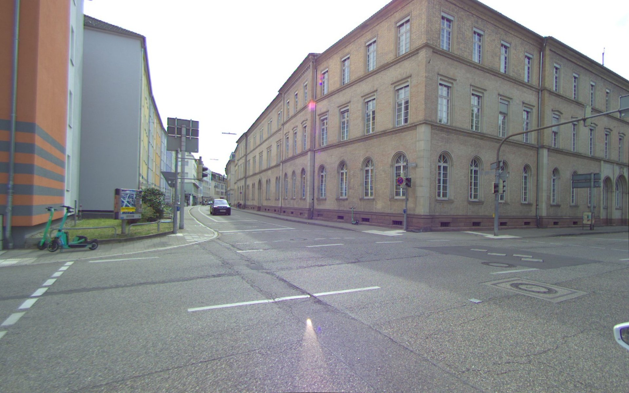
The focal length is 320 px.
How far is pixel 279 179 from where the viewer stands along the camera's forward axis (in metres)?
37.1

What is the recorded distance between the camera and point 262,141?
1886 inches

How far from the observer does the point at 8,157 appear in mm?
8772

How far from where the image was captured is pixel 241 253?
28.8 ft

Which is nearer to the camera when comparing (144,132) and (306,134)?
(306,134)

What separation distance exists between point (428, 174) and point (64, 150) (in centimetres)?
1792

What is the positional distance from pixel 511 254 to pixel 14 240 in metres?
14.3

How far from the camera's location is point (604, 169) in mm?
30266

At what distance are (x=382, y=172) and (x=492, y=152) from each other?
25.4 ft

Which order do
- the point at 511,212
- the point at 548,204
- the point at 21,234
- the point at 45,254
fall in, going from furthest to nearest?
the point at 548,204 → the point at 511,212 → the point at 21,234 → the point at 45,254

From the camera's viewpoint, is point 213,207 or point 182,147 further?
point 213,207

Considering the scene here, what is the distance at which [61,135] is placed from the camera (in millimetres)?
13452

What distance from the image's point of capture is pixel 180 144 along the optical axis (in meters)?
16.1

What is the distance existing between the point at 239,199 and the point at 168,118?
50.0 meters

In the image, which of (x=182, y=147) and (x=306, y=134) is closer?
(x=182, y=147)

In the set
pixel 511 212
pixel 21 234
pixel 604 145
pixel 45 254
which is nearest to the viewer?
pixel 45 254

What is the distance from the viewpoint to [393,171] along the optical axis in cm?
2033

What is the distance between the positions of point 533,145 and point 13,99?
1144 inches

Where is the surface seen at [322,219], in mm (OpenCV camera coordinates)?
(429, 1549, 24833)

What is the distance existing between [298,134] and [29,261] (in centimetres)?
2538

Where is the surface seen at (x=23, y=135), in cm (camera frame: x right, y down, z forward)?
(-820, -171, 902)

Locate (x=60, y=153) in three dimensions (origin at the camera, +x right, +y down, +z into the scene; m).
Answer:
(-10.58, -1.79, 13.33)

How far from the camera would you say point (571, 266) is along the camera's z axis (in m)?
7.80
